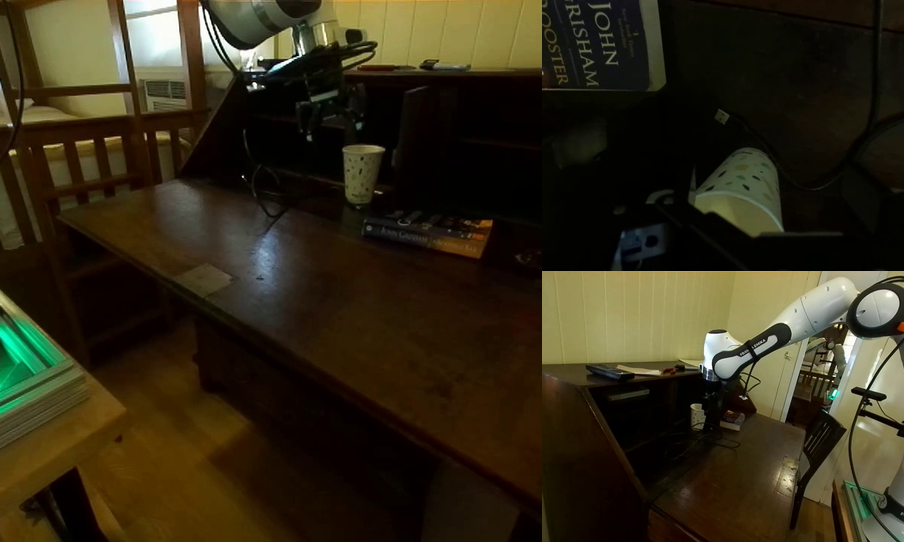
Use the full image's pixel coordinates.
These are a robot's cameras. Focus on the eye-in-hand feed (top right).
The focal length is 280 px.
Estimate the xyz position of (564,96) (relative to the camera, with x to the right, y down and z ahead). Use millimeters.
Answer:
(-188, -46, 328)

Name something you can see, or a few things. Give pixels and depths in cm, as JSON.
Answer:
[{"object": "paperback", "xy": [589, 45], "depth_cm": 25.8}]

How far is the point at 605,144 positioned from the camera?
0.670 ft

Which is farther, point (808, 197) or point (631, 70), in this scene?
point (808, 197)

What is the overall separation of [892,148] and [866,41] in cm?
9.9

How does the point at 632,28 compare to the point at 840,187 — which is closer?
the point at 632,28

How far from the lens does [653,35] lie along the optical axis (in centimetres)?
25.2

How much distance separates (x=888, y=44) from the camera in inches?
8.84

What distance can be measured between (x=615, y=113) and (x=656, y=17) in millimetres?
103

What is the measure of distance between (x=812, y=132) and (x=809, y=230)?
11.4cm

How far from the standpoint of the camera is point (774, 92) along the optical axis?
261 mm

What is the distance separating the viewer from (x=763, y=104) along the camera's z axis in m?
0.268

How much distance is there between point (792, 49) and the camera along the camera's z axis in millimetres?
244

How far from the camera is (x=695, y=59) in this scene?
0.885 feet

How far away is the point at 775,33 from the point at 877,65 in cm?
8.8

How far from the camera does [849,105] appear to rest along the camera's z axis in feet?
0.815

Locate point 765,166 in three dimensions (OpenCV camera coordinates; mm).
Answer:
(39, 28, 250)

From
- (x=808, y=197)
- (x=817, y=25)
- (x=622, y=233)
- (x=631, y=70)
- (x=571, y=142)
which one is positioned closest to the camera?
(x=622, y=233)
